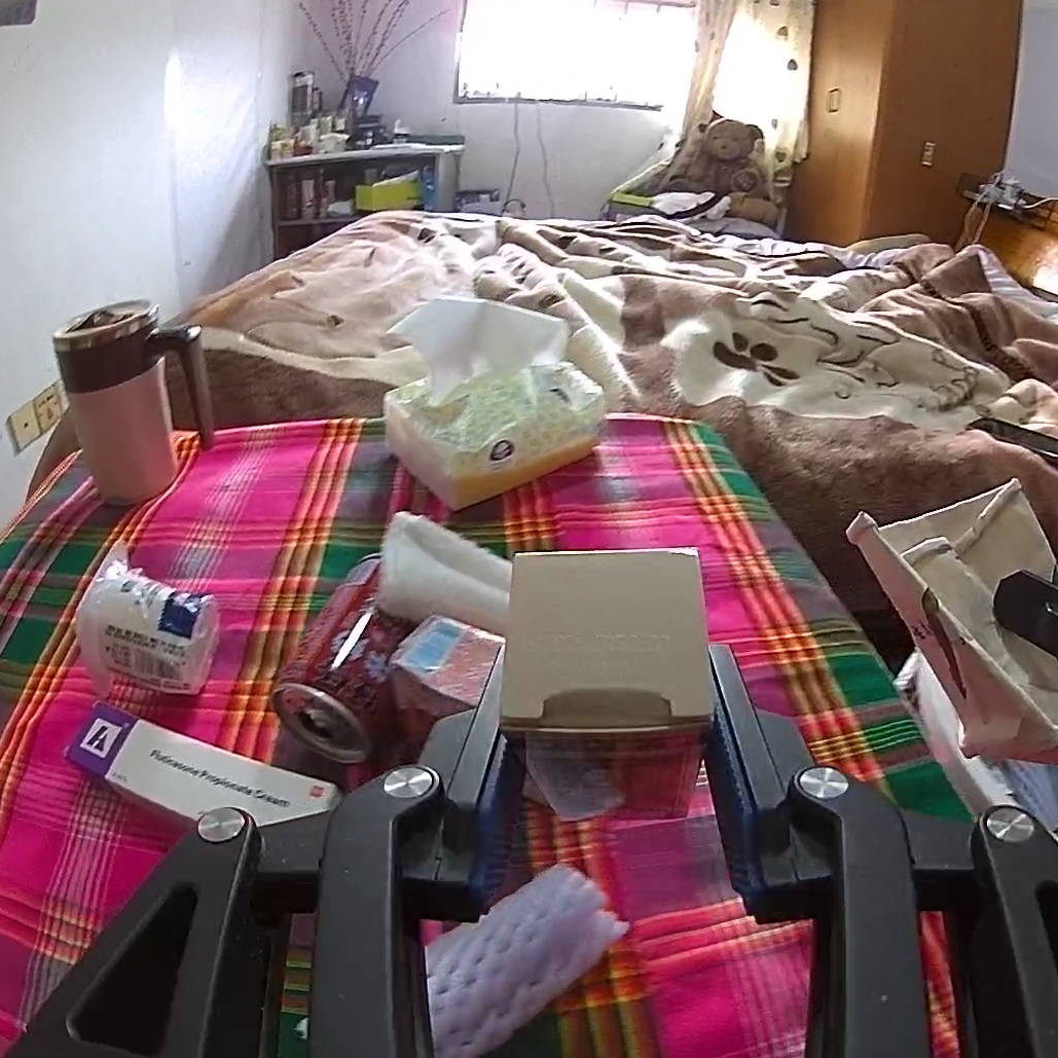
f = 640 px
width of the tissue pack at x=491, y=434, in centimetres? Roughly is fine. roughly 8 cm
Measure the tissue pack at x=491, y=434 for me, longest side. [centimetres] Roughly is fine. I'd say 15 cm.
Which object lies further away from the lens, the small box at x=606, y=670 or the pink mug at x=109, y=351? The more distant is the pink mug.
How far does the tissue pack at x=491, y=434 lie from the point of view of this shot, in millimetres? 392 mm.
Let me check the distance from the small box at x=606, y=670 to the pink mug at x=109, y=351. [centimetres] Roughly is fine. I get 42 cm.
